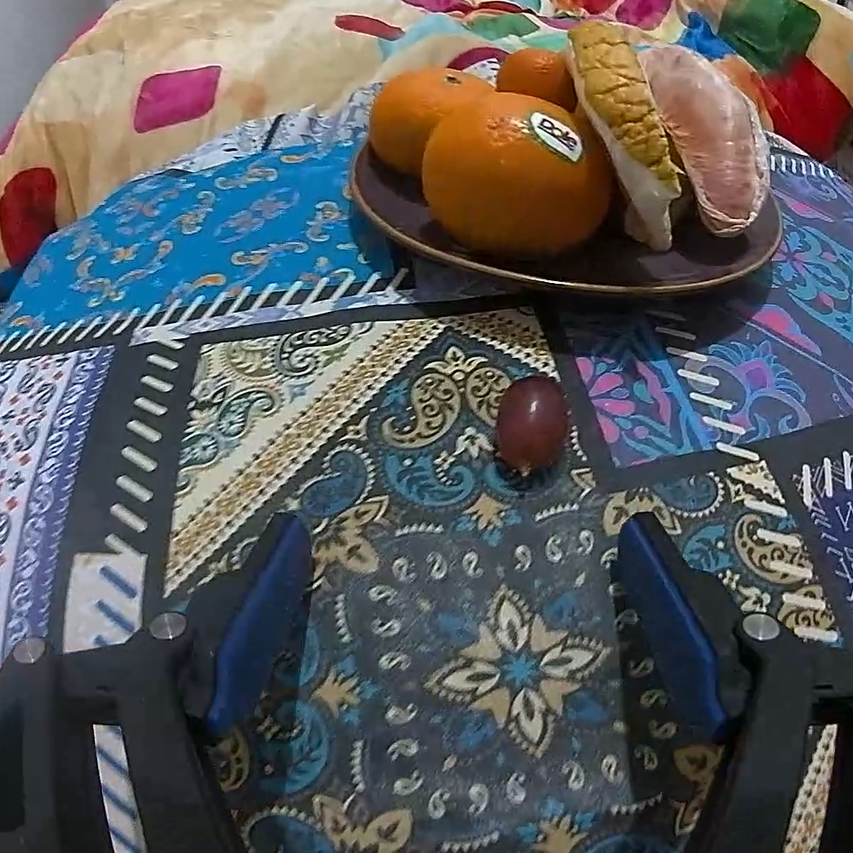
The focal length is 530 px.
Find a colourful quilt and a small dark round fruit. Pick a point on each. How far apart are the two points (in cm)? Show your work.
Colourful quilt: pixel (423, 775), depth ≈ 8.8 cm
Small dark round fruit: pixel (533, 414), depth ≈ 13.3 cm
Gap across the image ≈ 7.9 cm
Depth gap = 13.3 - 8.8 = 4.5 cm
Straight-line distance = √(gap across the image² + depth gap²) = √(7.9² + 4.5²) = 9.1 cm
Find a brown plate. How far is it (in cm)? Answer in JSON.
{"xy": [608, 264], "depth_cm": 17.9}
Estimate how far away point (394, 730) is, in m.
0.095
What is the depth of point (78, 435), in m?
0.139
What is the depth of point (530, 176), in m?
0.147
